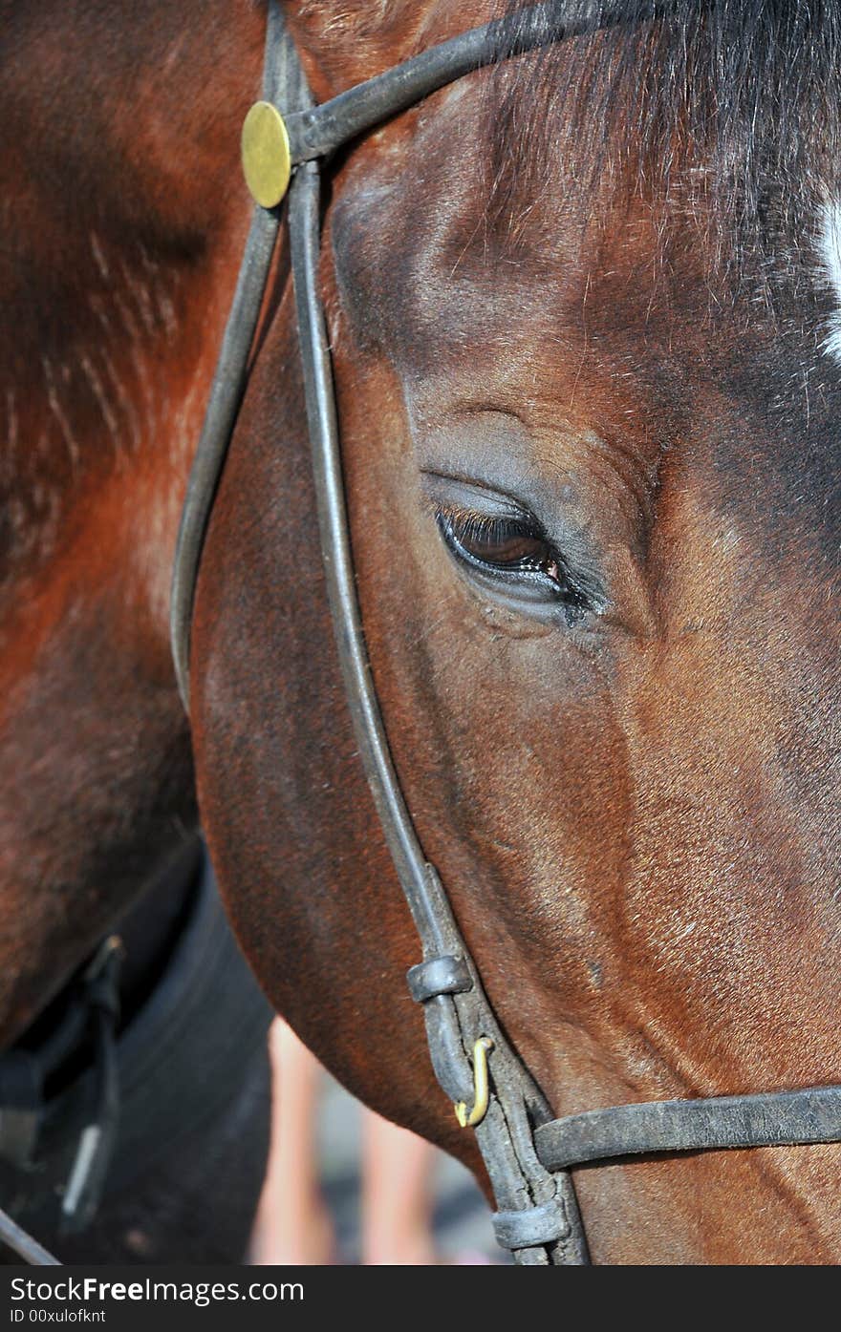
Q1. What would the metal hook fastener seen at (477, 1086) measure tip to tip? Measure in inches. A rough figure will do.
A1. 1 inch

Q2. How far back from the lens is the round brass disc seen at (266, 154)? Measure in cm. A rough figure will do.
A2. 76 centimetres

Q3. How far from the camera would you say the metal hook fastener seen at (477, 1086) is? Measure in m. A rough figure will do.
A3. 0.72 metres

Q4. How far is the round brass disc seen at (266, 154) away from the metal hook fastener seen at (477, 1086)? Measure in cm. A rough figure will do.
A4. 32 centimetres

